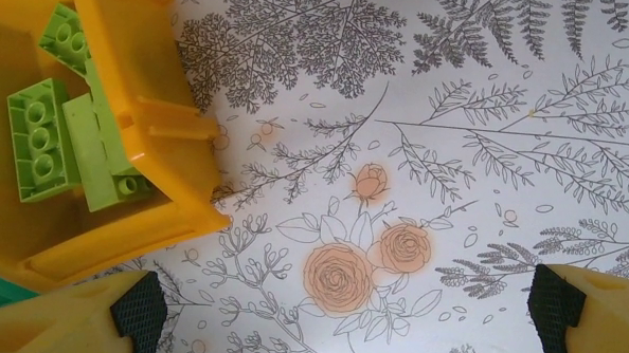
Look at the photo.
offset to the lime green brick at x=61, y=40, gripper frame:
Left by 16.8 cm, up by 1.6 cm, forward by 17.7 cm.
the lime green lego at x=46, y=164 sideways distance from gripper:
Left by 16.5 cm.
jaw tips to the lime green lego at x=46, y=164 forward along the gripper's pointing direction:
13.0 cm.
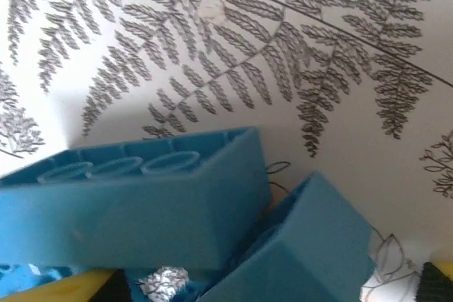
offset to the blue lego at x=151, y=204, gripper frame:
Left by 2.4 cm, up by 2.8 cm, back by 0.7 cm.
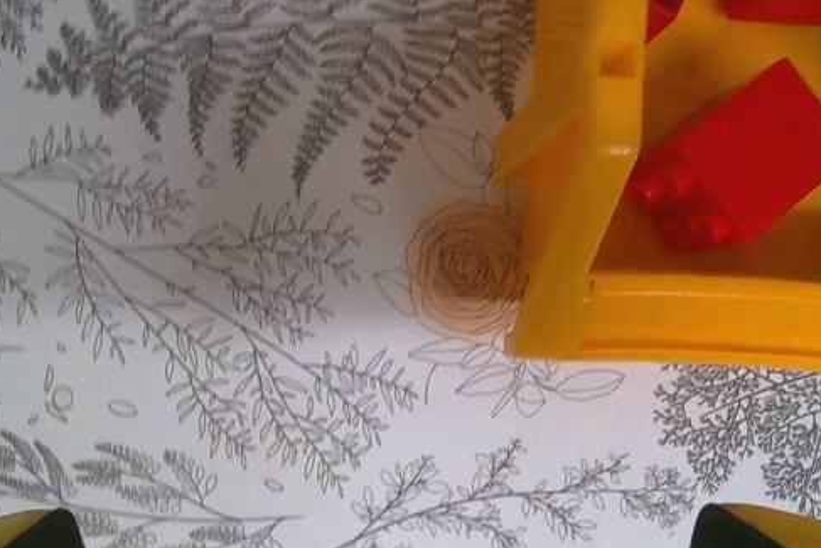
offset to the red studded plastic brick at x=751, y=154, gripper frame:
Right by 9.4 cm, up by 3.2 cm, forward by 9.6 cm.
